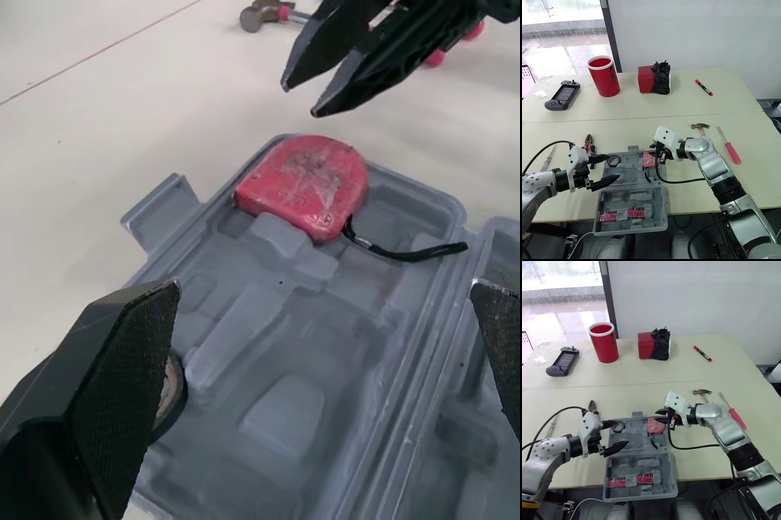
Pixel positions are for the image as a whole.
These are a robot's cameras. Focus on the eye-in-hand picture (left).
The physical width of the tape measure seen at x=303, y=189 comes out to 6.0 cm.
